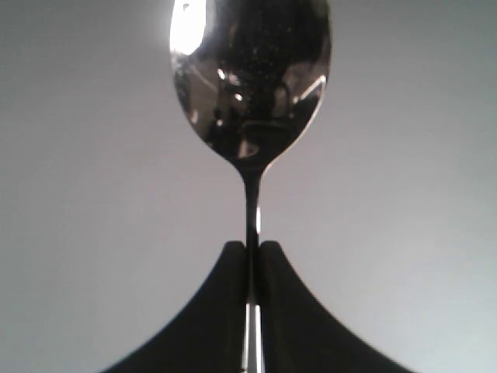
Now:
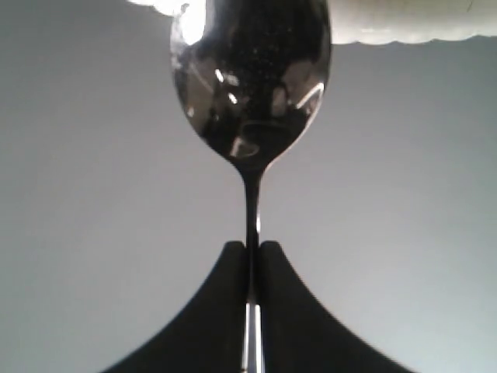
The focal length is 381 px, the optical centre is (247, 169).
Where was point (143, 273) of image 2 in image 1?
[189, 224]
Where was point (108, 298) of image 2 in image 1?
[159, 247]
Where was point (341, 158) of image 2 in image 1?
[379, 106]
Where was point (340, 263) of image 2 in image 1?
[380, 213]
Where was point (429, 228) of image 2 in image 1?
[474, 175]
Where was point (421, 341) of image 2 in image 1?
[465, 288]
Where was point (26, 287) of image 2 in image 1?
[85, 237]
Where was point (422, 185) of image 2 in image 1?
[466, 131]
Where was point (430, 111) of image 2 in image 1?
[475, 53]
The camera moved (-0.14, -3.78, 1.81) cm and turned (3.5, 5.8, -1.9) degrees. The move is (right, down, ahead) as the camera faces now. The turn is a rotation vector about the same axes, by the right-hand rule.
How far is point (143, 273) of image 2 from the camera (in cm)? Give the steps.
Same point in image 1: (189, 224)
Lens distortion: small
Without the rotation = (189, 224) rotated by (-3.5, -5.8, 1.9) degrees = (146, 247)
Disparity in y = 247 - 273 = -26 px
Pixels from centre = 247 - 169 = 78 px
Depth = (focal length * move down - pixels from centre * move ahead) / disparity = (381 * (-3.78) - 78 * 1.81) / (-26) = (-1440.18 - 141.18) / (-26) = -1581.36 / (-26) = 60.8 cm
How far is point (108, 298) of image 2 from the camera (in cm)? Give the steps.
Same point in image 1: (159, 247)
Lens distortion: small
Without the rotation = (159, 247) rotated by (-3.5, -5.8, 1.9) degrees = (113, 271)
Disparity in y = 271 - 298 = -27 px
Pixels from centre = 271 - 169 = 102 px
Depth = (focal length * move down - pixels from centre * move ahead) / disparity = (381 * (-3.78) - 102 * 1.81) / (-27) = (-1440.18 - 184.62) / (-27) = -1624.8 / (-27) = 60.2 cm
